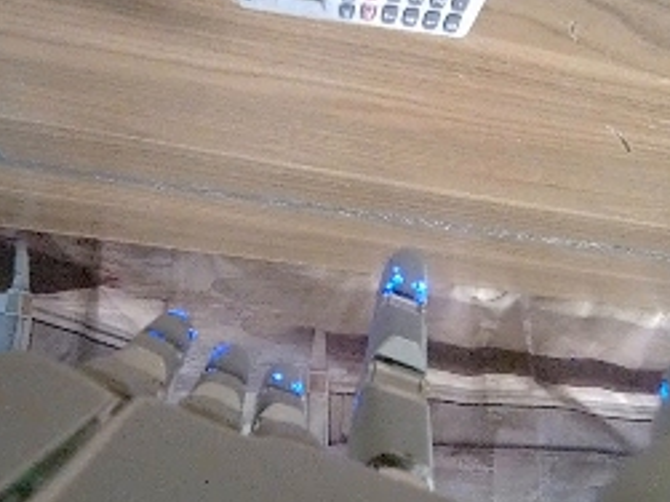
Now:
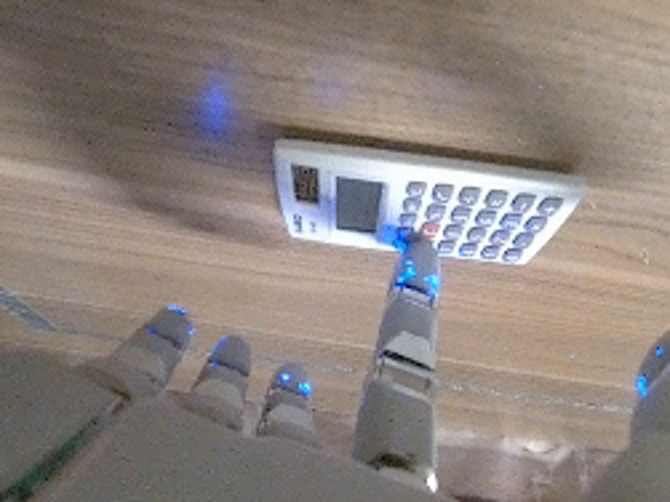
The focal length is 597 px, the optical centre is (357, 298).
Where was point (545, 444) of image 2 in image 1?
[493, 292]
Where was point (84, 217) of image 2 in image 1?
out of view
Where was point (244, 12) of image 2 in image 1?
out of view
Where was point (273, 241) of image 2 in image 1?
[222, 23]
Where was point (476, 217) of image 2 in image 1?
out of view
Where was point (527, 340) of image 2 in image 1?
[470, 152]
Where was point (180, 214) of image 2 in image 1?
out of view
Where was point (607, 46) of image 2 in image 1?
out of view
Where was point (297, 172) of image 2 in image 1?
out of view
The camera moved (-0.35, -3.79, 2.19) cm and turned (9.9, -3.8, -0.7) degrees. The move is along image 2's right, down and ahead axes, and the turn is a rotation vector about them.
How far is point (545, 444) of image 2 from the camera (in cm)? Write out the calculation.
In image 1: (493, 292)
Lens distortion: small, but non-square pixels can throw off triangulation
Depth ≈ 72.6 cm
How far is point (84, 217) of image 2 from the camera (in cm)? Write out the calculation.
In image 1: out of view, so can't triangulate
Depth ≈ 22.9 cm
